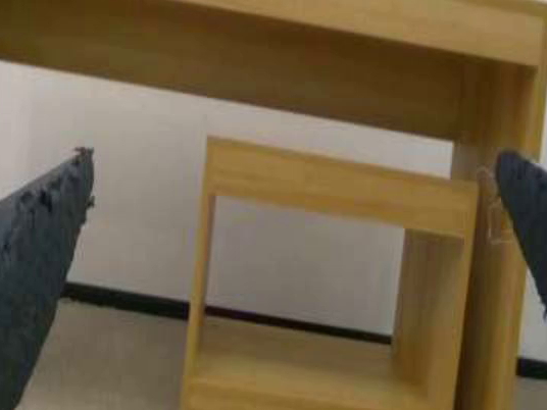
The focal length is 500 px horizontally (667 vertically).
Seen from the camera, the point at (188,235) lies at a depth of 1.60 m.
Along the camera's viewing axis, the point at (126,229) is 1.58 m out.
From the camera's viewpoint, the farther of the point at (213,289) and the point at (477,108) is the point at (213,289).
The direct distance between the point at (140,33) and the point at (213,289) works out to 0.66 m.
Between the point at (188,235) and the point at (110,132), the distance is 0.36 m.
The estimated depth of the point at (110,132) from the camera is 1.57 m.
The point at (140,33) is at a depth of 1.25 m.
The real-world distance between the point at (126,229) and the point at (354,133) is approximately 0.79 m.
